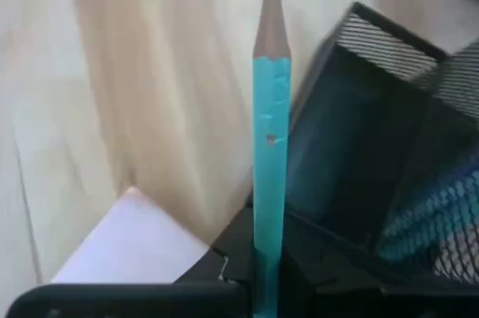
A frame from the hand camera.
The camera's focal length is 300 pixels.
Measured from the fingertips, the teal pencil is 61 mm away.
